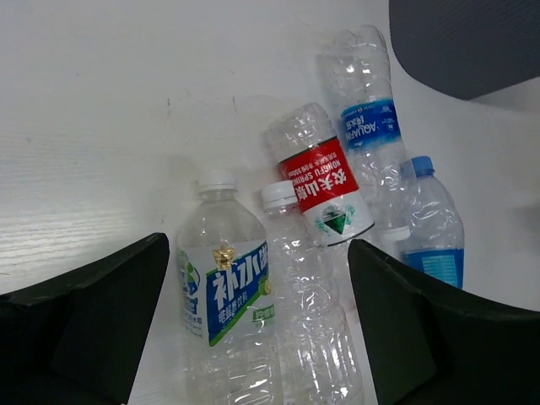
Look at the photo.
If I drag the red-labelled bottle near column 321, row 181 straight away from the white-capped bottle near column 225, row 295, which way does it move in the image, right or left?
Answer:
right
If the photo is trimmed a little at a time from the bottom, which of the blue-banded bottle near column 367, row 126 or the white-capped bottle near column 225, row 295 gets cut off first?
Answer:
the white-capped bottle
If this photo were rotated 90 degrees counterclockwise, would the blue-banded bottle near column 367, row 126 end up nearer the top or bottom?
Answer:
top
If the red-labelled bottle near column 321, row 181 were pushed sideways until it fit snugly against the white-capped bottle near column 225, row 295, which way would it travel in the photo, right or left?
Answer:
left
Splitting the photo down the middle, which half would be wrong to throw away if the blue-banded bottle near column 367, row 126 is needed, right or left?
Answer:
right
